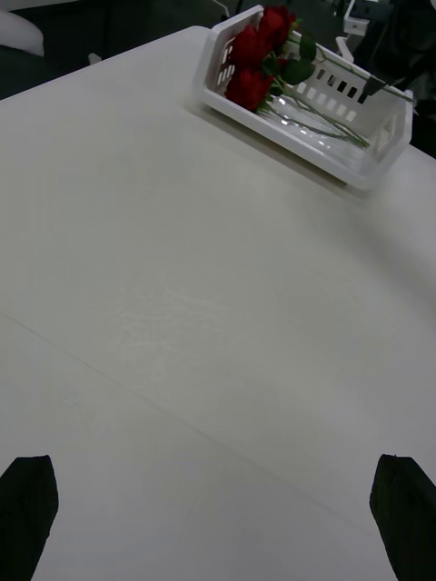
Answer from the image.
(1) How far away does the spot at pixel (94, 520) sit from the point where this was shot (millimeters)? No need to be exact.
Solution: 256
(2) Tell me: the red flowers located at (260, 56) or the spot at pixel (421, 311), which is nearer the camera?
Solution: spot at pixel (421, 311)
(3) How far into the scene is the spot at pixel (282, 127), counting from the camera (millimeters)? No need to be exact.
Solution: 691
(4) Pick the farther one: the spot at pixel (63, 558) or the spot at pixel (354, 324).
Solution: spot at pixel (354, 324)
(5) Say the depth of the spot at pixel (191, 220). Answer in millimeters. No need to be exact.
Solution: 469
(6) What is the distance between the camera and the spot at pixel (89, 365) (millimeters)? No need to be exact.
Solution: 319
